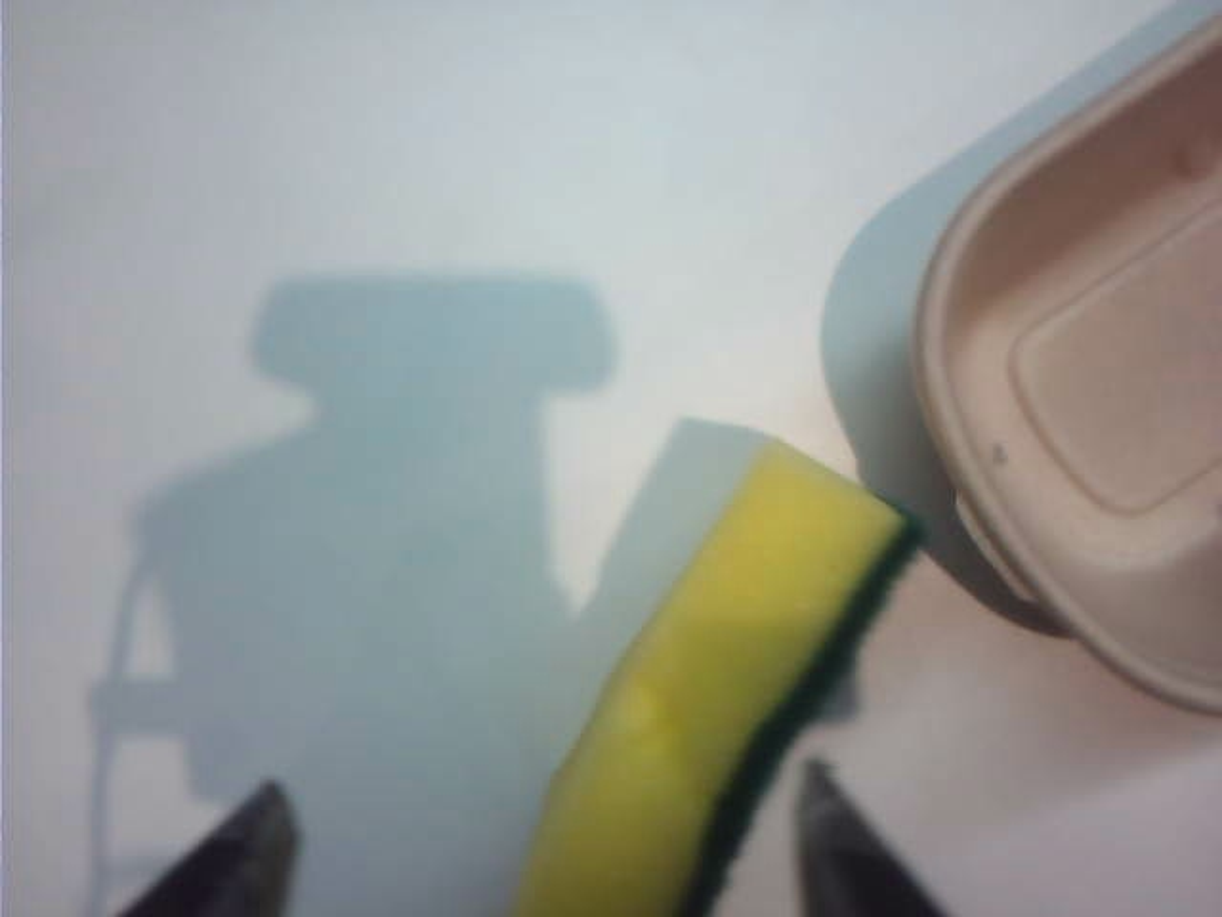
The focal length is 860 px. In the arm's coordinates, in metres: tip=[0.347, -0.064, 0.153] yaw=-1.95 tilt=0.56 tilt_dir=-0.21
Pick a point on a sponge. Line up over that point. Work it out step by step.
Sponge: at (749, 640)
Going straight down, the gripper lands at: (640, 634)
Gap right in the image ≈ 0.024 m
Gap up in the image ≈ 0.006 m
Image right, in the arm's axes = (cos(yaw), sin(yaw)) = (cos(-1.95), sin(-1.95)) = (-0.370, -0.929)
Image up, in the arm's axes = (-sin(yaw), cos(yaw)) = (0.929, -0.370)
Move = gap right · image right + gap up · image up = 0.024 · (-0.370, -0.929) + 0.006 · (0.929, -0.370) = (-0.003, -0.025) m
Target = tip + move = (0.347, -0.064) + (-0.003, -0.025) = (0.344, -0.089) m
Distance to move = √((-0.003)² + (-0.025)²) = 0.025 m
Lined up to begin with (within 0.02 m)? 0.025 ≥ 0.02, so no
